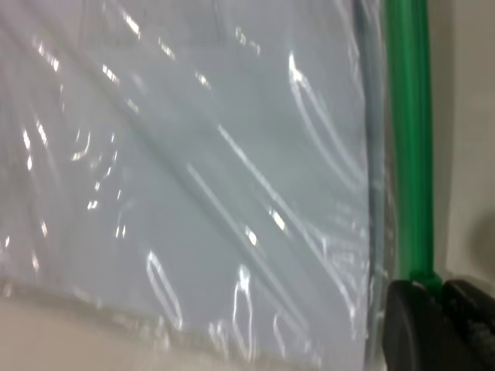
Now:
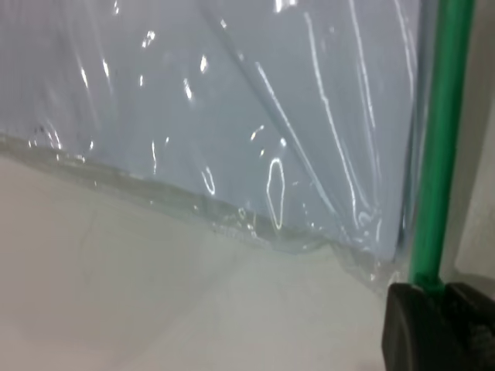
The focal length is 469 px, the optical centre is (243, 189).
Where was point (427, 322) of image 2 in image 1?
on the gripper
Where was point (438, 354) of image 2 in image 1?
on the gripper
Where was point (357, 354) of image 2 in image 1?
out of view
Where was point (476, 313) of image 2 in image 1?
on the gripper
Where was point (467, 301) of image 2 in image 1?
on the gripper
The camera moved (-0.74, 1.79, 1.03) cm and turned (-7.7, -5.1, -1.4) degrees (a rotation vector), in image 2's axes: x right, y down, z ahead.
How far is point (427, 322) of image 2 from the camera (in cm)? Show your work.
Same point in image 1: it moves with the camera, so can't triangulate
Depth ≈ 10.3 cm
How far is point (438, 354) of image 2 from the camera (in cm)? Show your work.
Same point in image 1: it moves with the camera, so can't triangulate
Depth ≈ 9.1 cm
